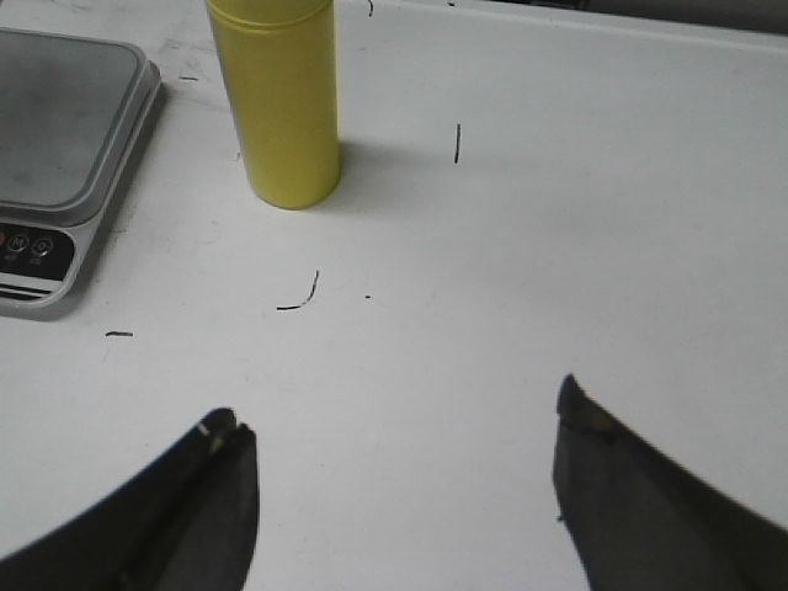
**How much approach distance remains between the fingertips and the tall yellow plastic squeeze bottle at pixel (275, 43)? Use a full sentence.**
Along where the gripper points, the separation between its tips and the tall yellow plastic squeeze bottle at pixel (275, 43) is 22.1 centimetres.

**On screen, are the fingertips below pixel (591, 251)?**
Yes.

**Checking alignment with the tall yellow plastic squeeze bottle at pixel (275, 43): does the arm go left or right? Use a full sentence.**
The side of the gripper that the tall yellow plastic squeeze bottle at pixel (275, 43) is on is the left.

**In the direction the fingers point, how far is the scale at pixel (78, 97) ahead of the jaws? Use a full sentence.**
The along-axis distance from the fingertips to the scale at pixel (78, 97) works out to 31.7 centimetres.

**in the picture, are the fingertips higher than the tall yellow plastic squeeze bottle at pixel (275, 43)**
No.

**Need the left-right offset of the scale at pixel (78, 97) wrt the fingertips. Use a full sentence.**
Seen from the wrist camera, the scale at pixel (78, 97) is offset from the fingertips by 20.9 centimetres left.

